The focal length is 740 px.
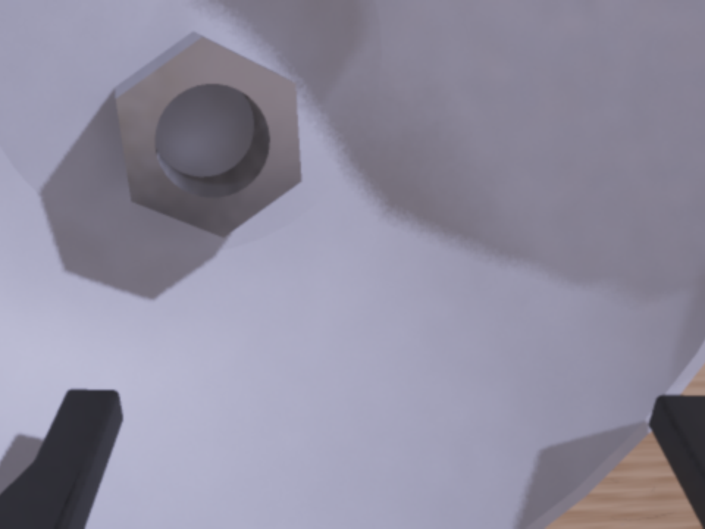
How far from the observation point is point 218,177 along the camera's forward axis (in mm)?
153

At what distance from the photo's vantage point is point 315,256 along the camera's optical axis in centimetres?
16.5

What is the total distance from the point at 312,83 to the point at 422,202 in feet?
0.12

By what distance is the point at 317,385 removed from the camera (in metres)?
0.16

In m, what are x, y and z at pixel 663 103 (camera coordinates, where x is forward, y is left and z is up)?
(0.140, -0.057, 0.030)

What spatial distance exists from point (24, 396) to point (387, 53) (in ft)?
0.33

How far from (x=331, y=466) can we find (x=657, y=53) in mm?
101

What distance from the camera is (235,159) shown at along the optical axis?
6.08 inches

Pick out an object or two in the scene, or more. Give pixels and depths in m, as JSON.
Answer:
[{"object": "bowl", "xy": [350, 313], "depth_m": 0.164}, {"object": "nut", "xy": [229, 187], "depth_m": 0.144}]

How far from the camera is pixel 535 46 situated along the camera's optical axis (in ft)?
0.49

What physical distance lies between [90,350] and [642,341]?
0.11m

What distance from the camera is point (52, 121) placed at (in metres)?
0.14

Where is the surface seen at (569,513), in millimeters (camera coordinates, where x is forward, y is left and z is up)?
(225, -65, -74)

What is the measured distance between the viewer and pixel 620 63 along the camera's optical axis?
143 mm

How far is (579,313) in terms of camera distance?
0.15m
